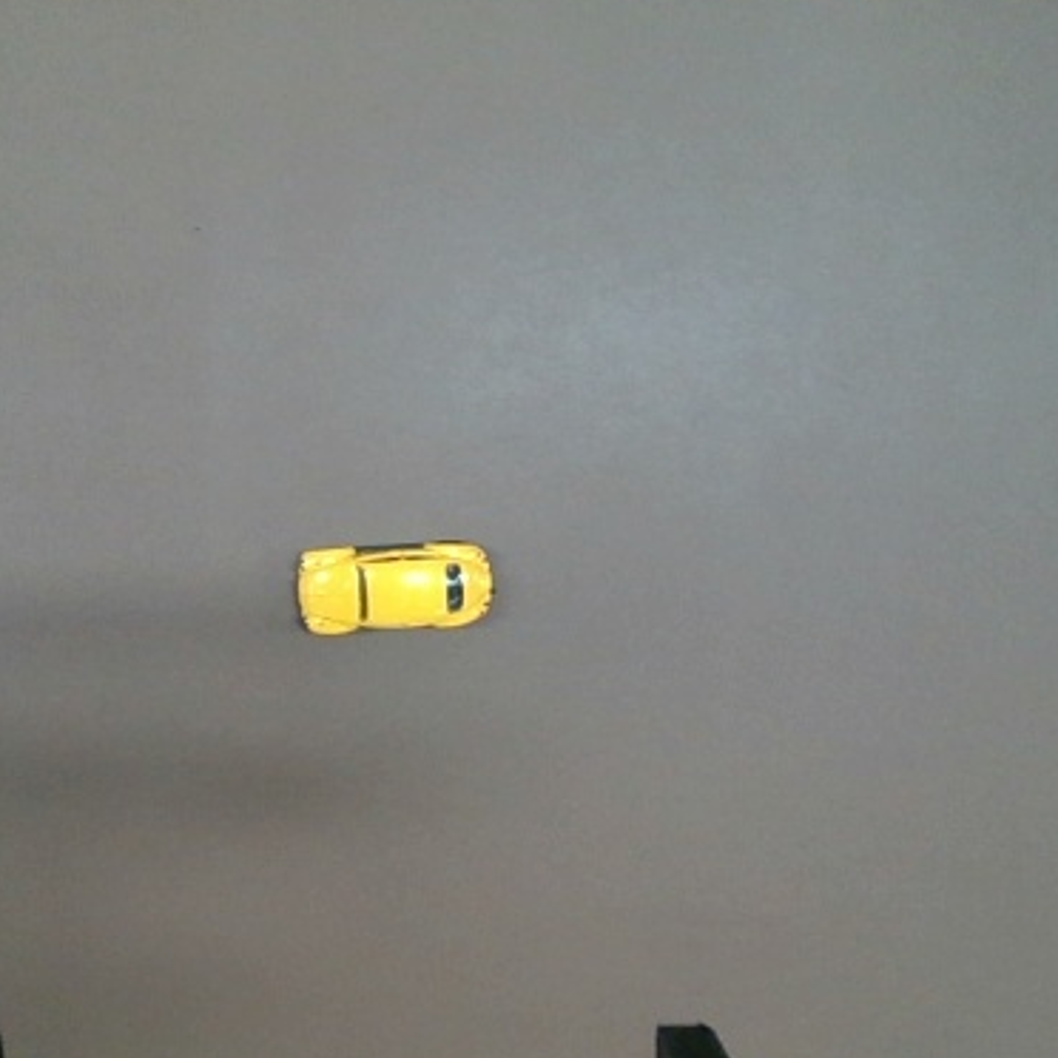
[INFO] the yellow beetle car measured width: 4.5 cm
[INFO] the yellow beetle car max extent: 10.4 cm
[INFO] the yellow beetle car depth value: 58.5 cm
